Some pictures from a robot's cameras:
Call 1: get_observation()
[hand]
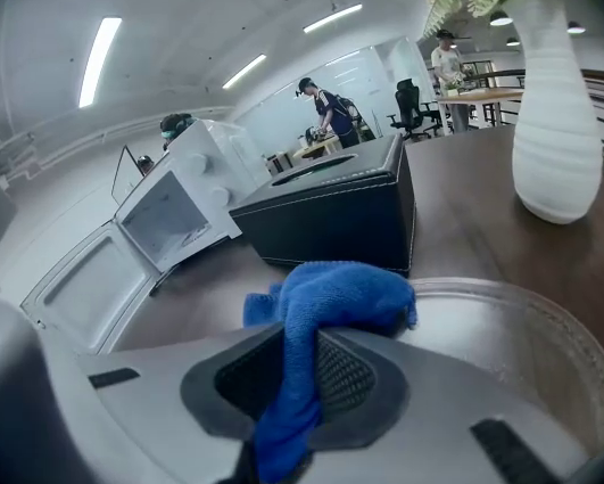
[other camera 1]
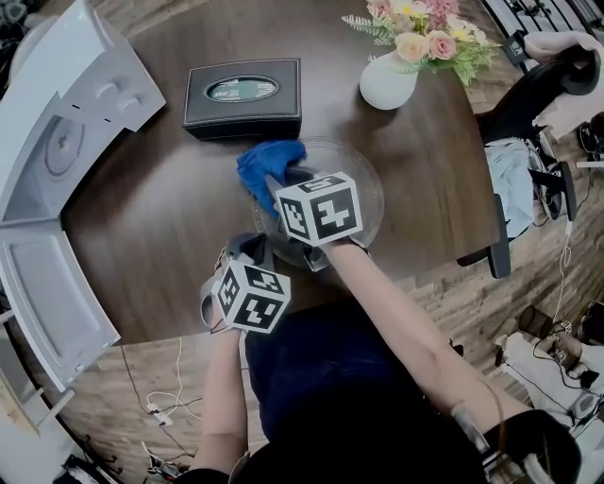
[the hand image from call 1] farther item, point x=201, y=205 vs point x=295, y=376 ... point x=201, y=205
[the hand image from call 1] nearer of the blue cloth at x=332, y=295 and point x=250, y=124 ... the blue cloth at x=332, y=295
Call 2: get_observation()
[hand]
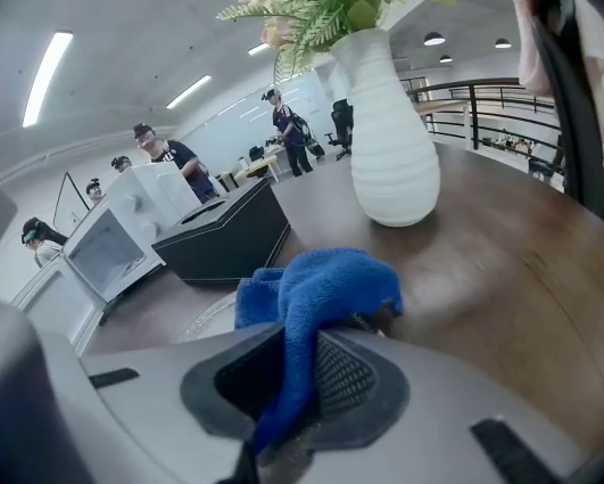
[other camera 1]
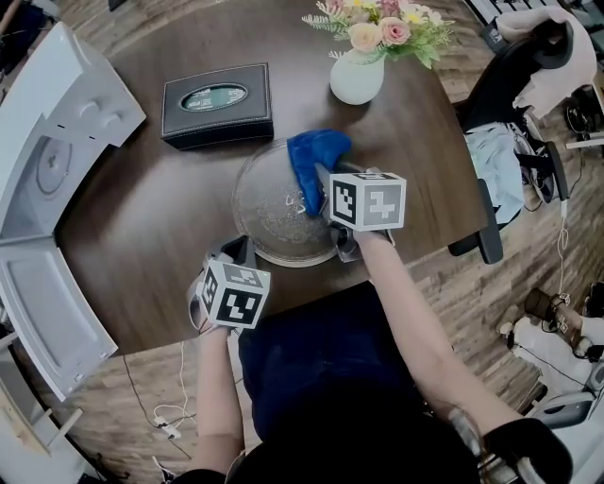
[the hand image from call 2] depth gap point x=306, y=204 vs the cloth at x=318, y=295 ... 25 cm
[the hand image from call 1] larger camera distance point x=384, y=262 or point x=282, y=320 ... point x=384, y=262
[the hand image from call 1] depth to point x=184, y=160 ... 28 cm
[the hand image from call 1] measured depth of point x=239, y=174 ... 32 cm
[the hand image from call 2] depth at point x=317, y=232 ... 25 cm
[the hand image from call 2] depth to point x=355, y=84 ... 12 cm
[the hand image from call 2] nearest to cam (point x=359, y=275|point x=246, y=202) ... point x=359, y=275
